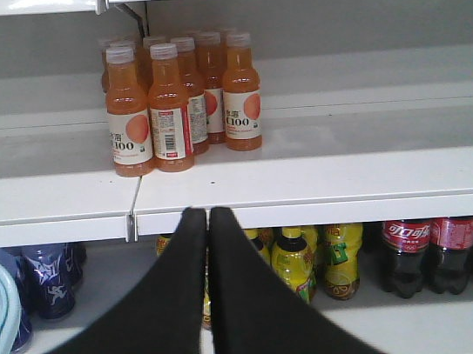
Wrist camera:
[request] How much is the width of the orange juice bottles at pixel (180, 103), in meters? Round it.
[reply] 0.06 m
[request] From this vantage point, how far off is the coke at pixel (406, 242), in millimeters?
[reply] 752 mm
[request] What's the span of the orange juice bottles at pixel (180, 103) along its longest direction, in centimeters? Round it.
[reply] 20 cm
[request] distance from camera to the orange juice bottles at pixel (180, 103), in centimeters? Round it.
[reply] 65 cm
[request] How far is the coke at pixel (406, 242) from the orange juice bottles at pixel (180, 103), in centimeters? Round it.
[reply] 46 cm
